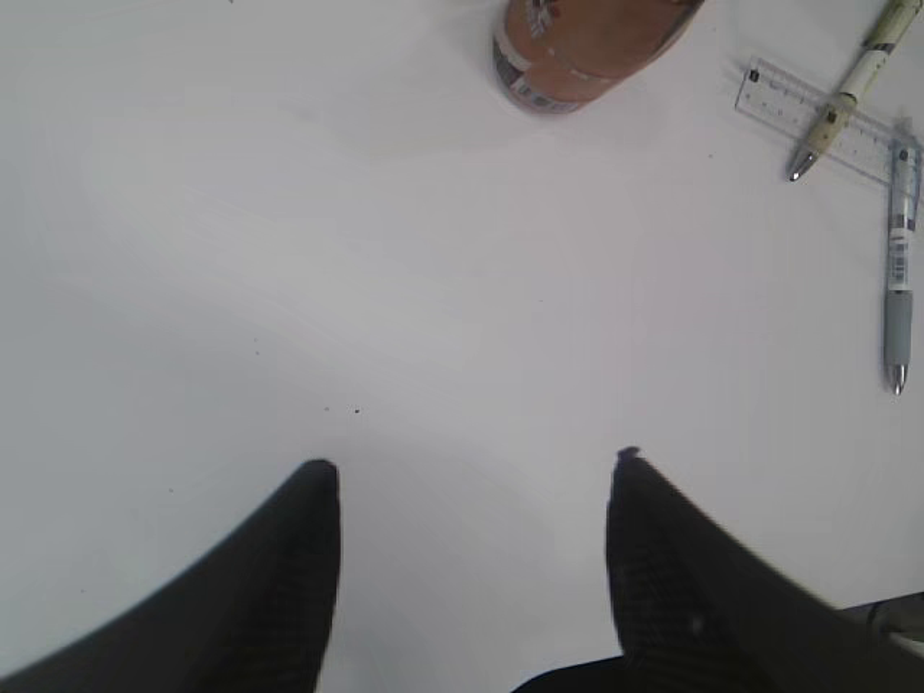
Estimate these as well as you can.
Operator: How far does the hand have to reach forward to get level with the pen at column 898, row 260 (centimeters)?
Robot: About 26.5 centimeters.
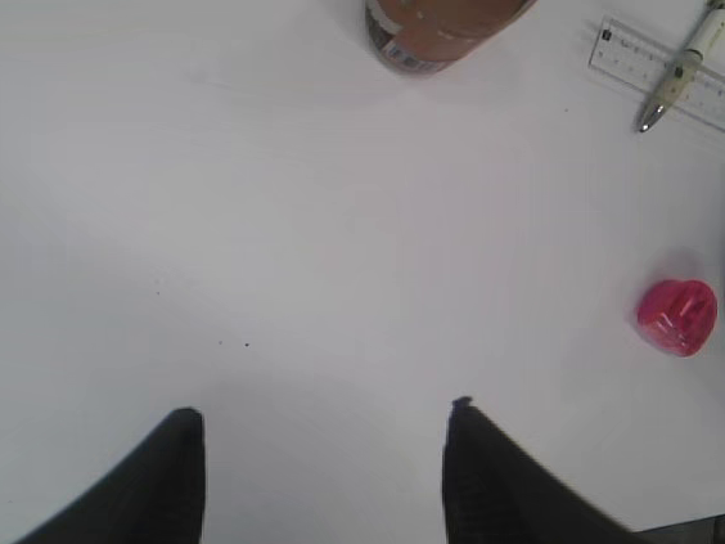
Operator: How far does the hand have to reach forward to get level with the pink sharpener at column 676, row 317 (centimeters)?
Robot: About 21.7 centimeters.
